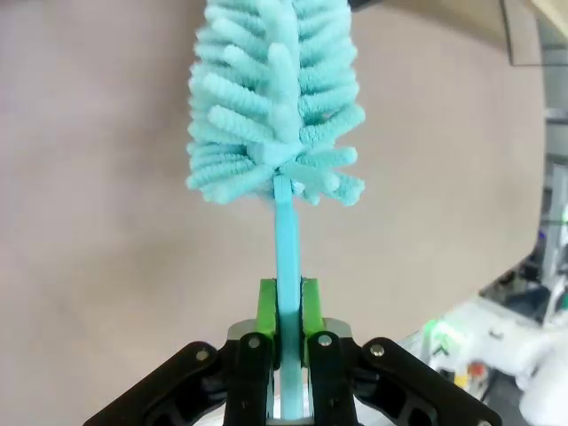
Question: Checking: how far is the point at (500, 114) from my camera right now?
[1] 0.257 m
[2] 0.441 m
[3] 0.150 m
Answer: 2

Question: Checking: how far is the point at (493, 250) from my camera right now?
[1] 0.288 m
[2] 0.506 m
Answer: 2

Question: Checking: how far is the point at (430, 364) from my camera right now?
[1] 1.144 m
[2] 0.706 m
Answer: 2

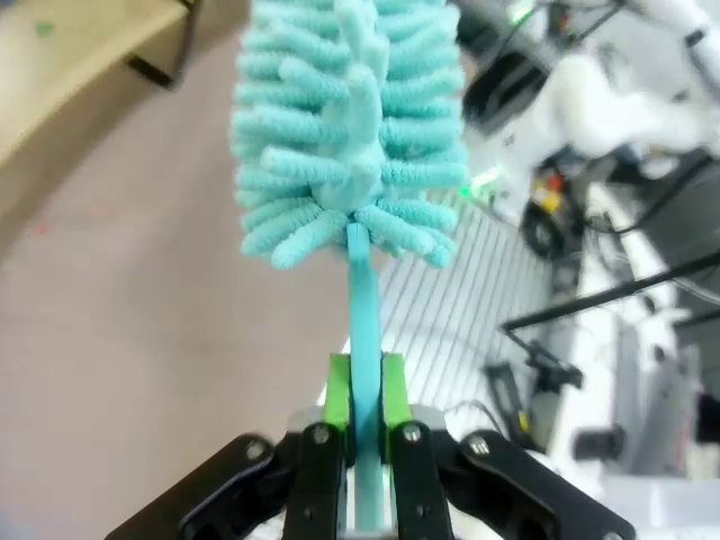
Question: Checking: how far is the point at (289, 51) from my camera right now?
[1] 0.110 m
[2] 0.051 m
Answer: 1

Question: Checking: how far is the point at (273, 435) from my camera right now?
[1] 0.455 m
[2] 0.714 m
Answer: 1

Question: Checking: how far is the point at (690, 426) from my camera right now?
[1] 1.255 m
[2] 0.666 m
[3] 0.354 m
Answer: 2

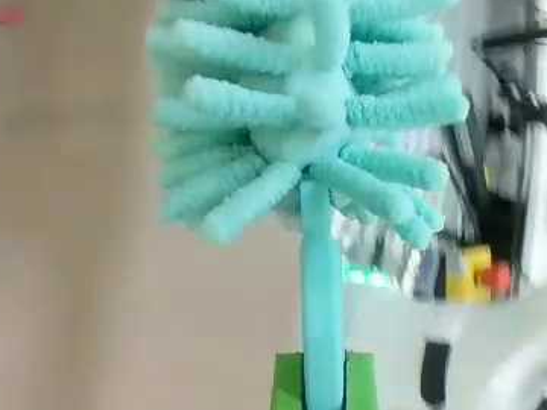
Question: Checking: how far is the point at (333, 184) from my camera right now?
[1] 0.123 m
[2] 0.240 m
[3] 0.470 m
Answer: 1

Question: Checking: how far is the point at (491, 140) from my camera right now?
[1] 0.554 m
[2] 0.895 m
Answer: 2

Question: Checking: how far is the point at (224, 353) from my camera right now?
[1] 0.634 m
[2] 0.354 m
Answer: 2

